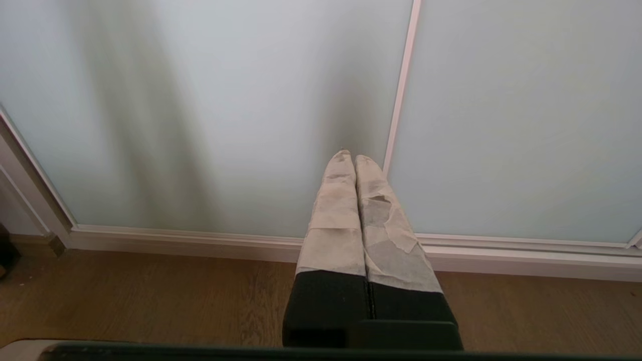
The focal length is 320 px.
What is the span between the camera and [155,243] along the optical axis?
0.866 m

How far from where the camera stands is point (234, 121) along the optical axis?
2.066ft

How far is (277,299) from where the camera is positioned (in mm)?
786

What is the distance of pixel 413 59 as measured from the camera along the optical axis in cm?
54.6

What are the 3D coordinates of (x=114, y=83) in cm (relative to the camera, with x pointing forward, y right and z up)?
(59.3, -38.4, 18.0)

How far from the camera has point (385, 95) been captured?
1.928ft

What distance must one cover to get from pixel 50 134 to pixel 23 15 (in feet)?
0.798

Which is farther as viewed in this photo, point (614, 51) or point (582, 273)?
point (582, 273)

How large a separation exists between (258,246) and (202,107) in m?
0.389

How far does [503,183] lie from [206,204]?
67.4 centimetres

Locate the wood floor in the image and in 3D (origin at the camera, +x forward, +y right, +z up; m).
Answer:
(151,296), at (0.785, -0.419, -0.279)

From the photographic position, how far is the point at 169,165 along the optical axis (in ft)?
2.336

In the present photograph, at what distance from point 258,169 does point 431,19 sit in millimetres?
432

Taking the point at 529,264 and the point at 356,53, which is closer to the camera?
the point at 356,53

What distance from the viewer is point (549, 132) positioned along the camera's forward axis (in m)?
0.601

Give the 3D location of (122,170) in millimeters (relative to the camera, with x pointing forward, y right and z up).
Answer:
(733, -456, 25)

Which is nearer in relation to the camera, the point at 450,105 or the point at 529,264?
the point at 450,105

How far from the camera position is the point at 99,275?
830 millimetres
